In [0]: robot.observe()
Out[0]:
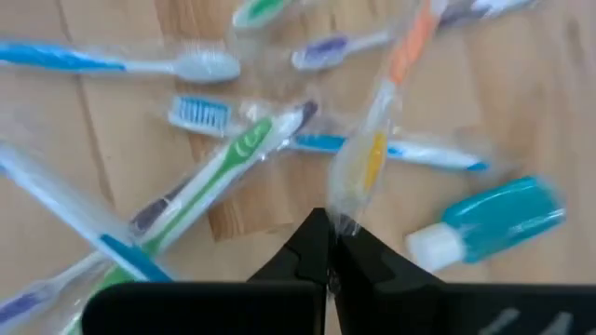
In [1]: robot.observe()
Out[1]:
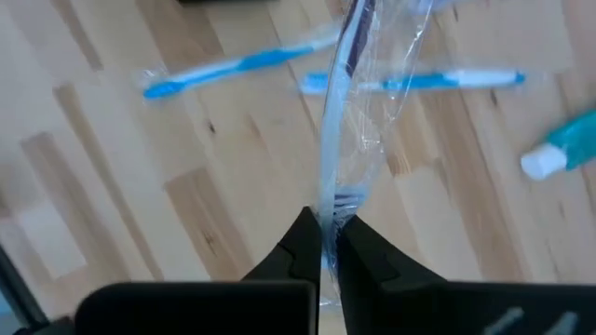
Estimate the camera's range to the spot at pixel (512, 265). 26.9 centimeters
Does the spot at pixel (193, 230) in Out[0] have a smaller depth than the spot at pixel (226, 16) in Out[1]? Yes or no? yes
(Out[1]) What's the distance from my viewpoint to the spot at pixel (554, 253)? 26.9 centimeters
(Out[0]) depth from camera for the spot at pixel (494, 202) 17.3 centimeters
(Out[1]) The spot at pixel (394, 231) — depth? 26.0 centimeters
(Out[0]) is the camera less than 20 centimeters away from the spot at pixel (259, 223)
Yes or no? yes
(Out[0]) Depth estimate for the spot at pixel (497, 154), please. 19.0 centimeters
